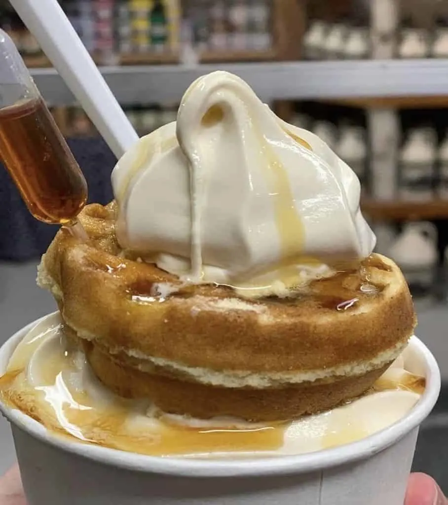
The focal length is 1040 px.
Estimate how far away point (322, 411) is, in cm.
26.0
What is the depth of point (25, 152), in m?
0.26
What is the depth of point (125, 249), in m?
0.27
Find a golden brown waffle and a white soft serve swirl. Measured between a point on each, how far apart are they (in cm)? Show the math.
Golden brown waffle: at (225, 330), depth ≈ 25.0 cm
White soft serve swirl: at (237, 193), depth ≈ 26.2 cm
Gap across the image ≈ 3.4 cm
Depth gap = 26.2 - 25.0 = 1.2 cm
Straight-line distance = √(gap across the image² + depth gap²) = √(3.4² + 1.2²) = 3.6 cm
